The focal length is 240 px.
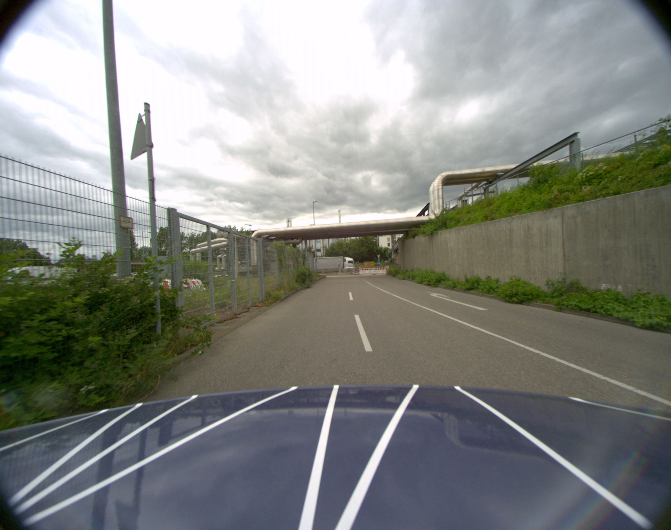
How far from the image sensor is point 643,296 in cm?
622

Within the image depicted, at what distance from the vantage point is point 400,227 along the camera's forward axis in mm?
23044

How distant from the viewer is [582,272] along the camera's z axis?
7599mm

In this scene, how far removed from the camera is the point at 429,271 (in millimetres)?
17011

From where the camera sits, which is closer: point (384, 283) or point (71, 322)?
point (71, 322)

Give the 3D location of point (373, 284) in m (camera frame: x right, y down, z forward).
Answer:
(2.82, 1.31, 18.22)

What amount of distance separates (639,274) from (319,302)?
32.5 feet

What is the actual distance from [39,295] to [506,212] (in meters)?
16.1

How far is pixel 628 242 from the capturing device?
643cm

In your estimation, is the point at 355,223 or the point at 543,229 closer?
the point at 543,229

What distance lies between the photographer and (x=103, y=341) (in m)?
3.00

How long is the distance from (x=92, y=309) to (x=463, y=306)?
9.87 meters

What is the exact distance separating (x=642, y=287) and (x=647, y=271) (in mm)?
453

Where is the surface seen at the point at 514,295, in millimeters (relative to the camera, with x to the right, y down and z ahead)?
(6283, 984, 8337)

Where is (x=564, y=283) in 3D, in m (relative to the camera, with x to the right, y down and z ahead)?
(7.91, 0.54, 8.16)

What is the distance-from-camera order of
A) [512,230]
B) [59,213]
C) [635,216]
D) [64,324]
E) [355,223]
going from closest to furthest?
[64,324] < [59,213] < [635,216] < [512,230] < [355,223]

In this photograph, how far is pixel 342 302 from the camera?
10.3 m

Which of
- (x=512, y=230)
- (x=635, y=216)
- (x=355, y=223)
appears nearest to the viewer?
(x=635, y=216)

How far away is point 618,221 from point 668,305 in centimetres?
267

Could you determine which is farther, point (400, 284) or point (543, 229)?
point (400, 284)

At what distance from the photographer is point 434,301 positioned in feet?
32.5

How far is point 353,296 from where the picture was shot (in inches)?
470

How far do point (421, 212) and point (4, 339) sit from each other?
1983 inches
